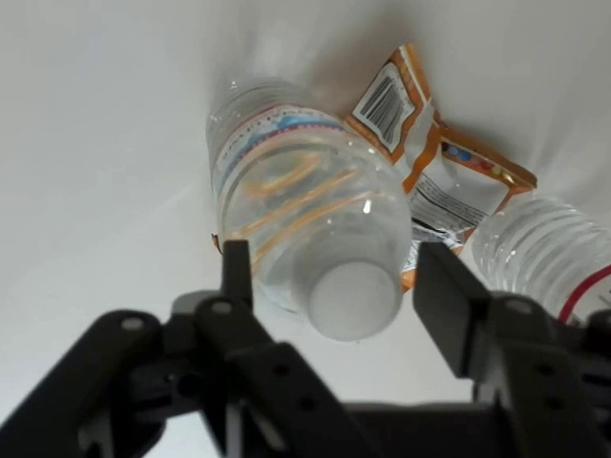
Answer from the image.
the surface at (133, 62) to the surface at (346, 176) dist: 18.0 centimeters
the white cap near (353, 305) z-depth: 16.0 centimeters
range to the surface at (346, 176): 17.1 centimeters
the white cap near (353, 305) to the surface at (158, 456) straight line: 31.4 centimeters
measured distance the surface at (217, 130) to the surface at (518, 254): 17.5 centimeters
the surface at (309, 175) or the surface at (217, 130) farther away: The surface at (217, 130)
